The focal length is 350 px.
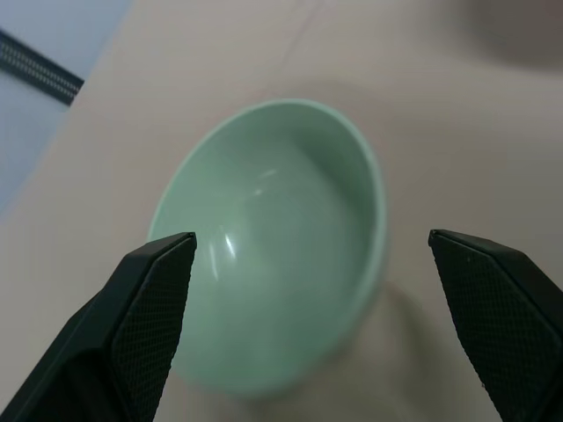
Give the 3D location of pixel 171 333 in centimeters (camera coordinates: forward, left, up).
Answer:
(8.0, 2.6, -2.8)

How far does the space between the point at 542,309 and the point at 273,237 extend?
0.148 metres

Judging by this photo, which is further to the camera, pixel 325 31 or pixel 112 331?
pixel 325 31

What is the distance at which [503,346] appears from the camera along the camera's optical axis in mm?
70

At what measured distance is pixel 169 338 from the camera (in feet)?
0.259

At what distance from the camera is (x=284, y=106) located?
17.5 cm

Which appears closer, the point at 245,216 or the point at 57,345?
the point at 57,345

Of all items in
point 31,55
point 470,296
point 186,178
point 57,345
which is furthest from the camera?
point 31,55

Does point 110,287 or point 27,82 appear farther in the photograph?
point 27,82

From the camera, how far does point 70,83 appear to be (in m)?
0.765

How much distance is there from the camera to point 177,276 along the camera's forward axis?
0.086 metres

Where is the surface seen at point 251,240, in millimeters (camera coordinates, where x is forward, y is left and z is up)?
(204, 18, -16)

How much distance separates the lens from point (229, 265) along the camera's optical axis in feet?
0.667

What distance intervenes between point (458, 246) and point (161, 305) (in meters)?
0.073

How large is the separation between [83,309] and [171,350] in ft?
0.079

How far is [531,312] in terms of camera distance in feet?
0.203

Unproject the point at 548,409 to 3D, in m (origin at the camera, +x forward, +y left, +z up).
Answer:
(0.062, -0.048, -0.035)

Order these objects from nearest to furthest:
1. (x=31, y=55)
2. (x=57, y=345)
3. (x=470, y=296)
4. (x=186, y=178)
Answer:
(x=57, y=345) < (x=470, y=296) < (x=186, y=178) < (x=31, y=55)

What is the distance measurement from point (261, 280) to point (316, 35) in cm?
19.5

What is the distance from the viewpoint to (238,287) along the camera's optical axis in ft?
0.643

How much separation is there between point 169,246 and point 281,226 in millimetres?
117

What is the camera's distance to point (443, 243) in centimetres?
9.5
